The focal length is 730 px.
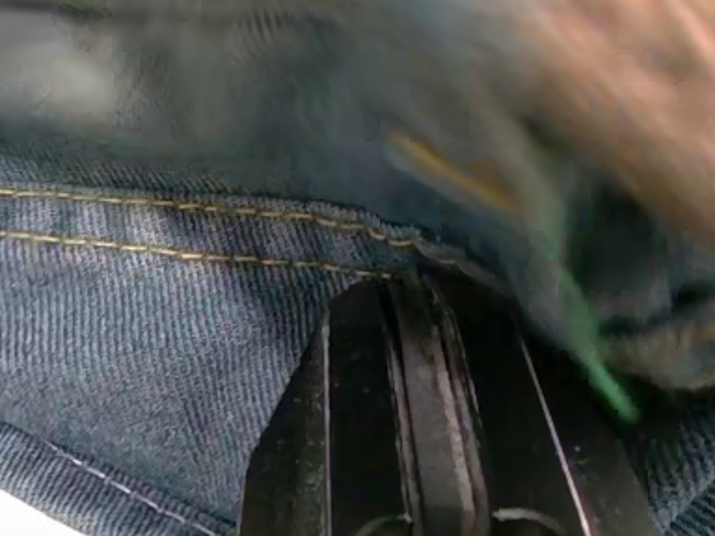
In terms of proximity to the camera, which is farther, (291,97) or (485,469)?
(291,97)

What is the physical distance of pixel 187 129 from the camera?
100 millimetres

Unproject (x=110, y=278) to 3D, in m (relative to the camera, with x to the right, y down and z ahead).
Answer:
(-0.034, 0.001, 0.099)

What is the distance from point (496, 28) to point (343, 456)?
4.2 centimetres

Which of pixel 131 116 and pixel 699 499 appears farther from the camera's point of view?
pixel 131 116

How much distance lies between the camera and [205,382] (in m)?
0.097

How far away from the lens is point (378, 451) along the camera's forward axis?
0.062 meters

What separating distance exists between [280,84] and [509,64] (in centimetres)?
3.3

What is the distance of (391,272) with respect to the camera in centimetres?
9.2

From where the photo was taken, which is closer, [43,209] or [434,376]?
[434,376]

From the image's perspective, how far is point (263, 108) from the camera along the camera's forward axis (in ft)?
0.310

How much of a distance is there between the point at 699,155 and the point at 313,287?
0.051 metres

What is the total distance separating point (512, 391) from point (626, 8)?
35 mm

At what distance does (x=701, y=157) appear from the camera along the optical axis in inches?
2.44

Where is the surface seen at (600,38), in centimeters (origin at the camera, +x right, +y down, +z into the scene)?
(2.1, -2.0, 6.4)

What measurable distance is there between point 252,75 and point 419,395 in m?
0.049

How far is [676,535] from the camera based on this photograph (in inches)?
3.14

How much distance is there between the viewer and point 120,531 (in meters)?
0.099

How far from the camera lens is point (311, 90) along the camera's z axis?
90 mm

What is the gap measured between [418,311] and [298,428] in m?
0.022

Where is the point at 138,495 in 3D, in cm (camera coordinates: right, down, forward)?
(-3.1, 3.2, 10.1)
